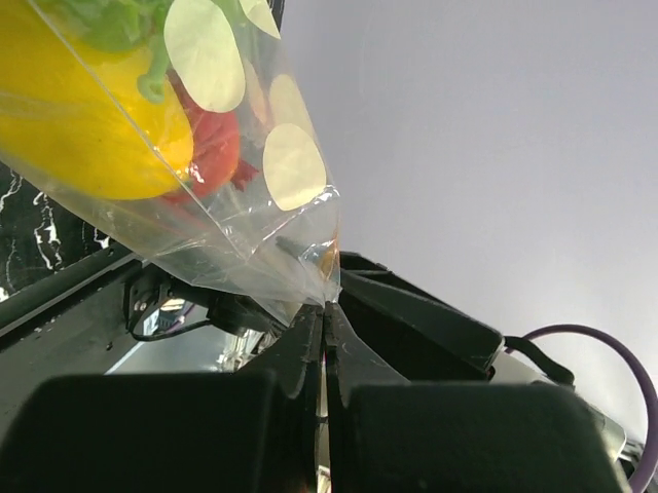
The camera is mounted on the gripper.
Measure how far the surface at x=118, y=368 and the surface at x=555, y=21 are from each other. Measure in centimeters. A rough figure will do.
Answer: 77 cm
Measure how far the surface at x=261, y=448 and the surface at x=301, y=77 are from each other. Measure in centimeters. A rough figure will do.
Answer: 73 cm
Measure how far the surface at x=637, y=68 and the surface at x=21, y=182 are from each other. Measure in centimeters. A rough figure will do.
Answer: 77 cm
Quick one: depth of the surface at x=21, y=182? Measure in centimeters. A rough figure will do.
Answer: 28 cm
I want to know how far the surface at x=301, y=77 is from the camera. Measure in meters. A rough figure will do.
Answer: 0.69 m
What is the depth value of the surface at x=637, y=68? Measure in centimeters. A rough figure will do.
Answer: 58 cm
